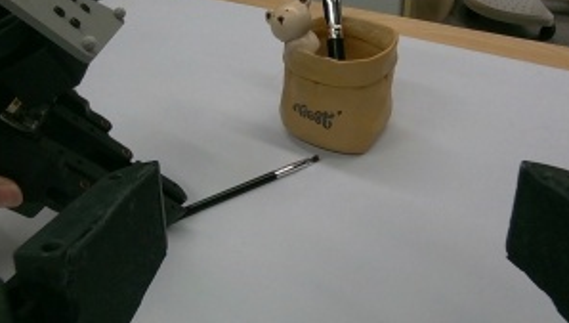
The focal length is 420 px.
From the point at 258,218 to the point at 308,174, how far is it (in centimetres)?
5.1

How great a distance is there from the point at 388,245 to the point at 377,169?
0.218 ft

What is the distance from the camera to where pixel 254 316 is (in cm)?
21.4

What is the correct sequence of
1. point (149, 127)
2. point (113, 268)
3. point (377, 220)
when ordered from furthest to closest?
point (149, 127) > point (377, 220) > point (113, 268)

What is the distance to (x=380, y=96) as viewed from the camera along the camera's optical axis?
0.278m

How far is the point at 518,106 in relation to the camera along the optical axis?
33.0 centimetres

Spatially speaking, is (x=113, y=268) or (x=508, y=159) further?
(x=508, y=159)

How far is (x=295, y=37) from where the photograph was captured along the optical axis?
265 mm

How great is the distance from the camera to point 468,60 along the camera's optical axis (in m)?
0.394

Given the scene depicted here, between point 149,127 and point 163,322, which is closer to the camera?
point 163,322

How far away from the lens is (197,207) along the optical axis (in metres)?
0.272

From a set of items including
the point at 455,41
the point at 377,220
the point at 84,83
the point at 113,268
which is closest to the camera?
the point at 113,268

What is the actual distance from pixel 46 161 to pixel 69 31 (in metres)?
0.062

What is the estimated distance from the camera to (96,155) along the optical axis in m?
0.241

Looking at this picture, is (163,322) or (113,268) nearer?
(113,268)

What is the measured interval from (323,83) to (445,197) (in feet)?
0.353

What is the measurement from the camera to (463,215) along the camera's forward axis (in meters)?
0.251

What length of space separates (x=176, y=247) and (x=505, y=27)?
76.38 inches

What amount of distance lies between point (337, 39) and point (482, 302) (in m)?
0.190

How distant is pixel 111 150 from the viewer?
0.798 feet

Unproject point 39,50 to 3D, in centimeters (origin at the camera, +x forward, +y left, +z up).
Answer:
(17.6, 10.3, 4.7)

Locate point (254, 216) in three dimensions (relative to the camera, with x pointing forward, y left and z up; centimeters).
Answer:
(26.6, 1.9, -3.5)

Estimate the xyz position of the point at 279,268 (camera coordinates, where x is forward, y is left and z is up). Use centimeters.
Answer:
(23.4, 0.2, -6.0)
